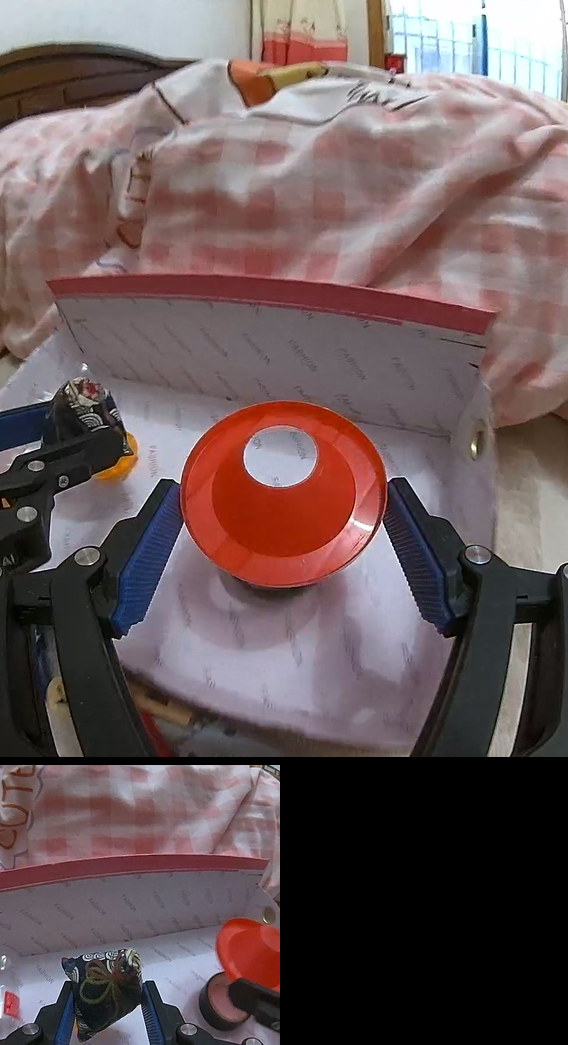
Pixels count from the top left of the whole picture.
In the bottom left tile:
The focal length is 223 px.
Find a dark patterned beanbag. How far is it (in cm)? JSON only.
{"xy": [105, 991], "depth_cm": 10.0}
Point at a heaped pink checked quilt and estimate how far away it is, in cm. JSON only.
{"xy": [104, 805], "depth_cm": 16.0}
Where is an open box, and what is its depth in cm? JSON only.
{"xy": [115, 910], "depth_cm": 18.2}
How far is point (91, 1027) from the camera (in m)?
0.10
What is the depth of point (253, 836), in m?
0.19
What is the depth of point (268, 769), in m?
0.19
